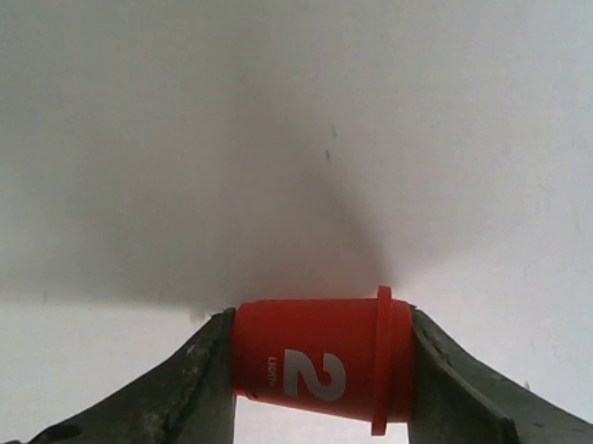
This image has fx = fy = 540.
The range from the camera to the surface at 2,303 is 14.3 centimeters.
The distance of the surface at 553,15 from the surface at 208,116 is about 9.0 centimeters.
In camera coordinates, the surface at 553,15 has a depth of 13.7 centimeters.
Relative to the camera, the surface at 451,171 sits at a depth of 14.5 centimeters.
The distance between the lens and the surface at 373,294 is 15.1 centimeters.
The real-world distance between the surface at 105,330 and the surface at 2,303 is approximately 2.8 centimeters.
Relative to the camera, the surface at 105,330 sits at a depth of 14.7 centimeters.
